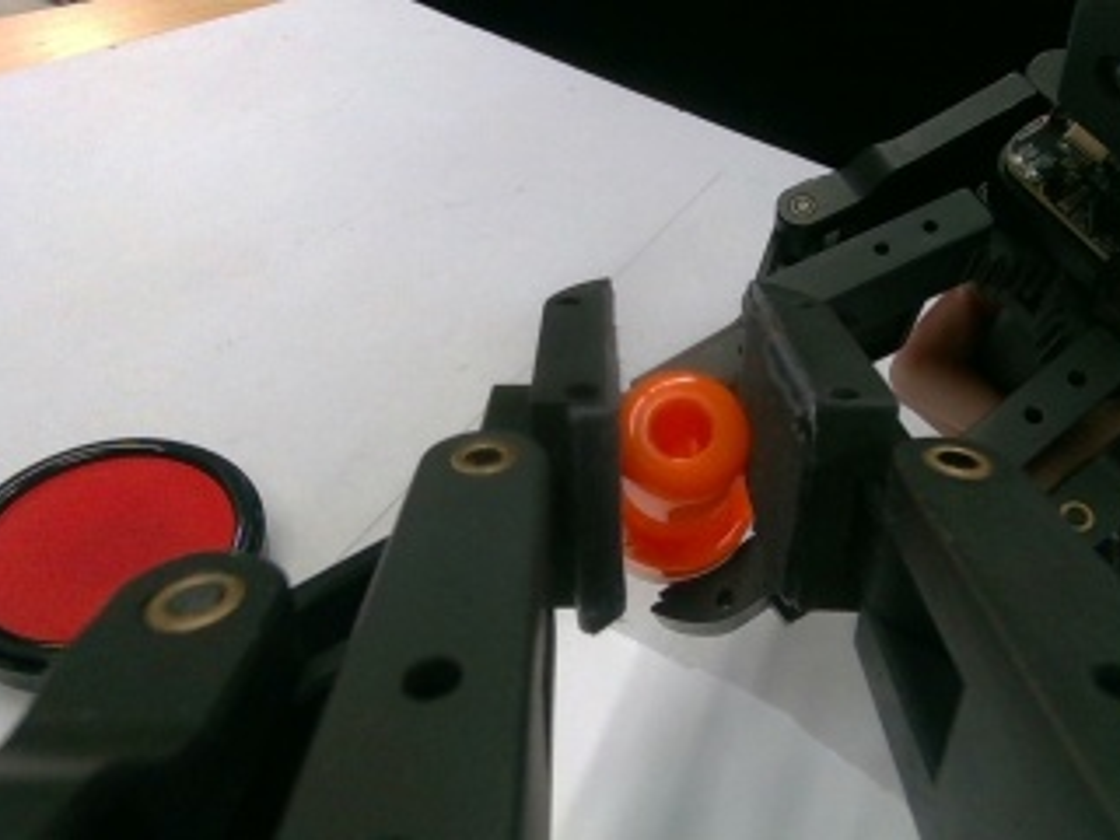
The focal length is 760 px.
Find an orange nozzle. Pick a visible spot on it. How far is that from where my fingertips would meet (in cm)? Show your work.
Where the fingertips would meet: pixel (659, 387), depth: about 10.8 cm
Orange nozzle: pixel (684, 428), depth: about 10.5 cm
Forward = object depth - fingertip depth = 10.5 - 10.8 = -0.3 cm
Right of the fingertips: about 0.3 cm
Down from the fingertips: about 0.6 cm
Total distance = sqrt(forward^2 + right^2 + down^2) = sqrt((-0.3)^2 + 0.3^2 + 0.6^2) = 0.7 cm
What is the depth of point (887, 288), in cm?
14.3
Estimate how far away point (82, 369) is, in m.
0.237
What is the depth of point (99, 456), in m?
0.202
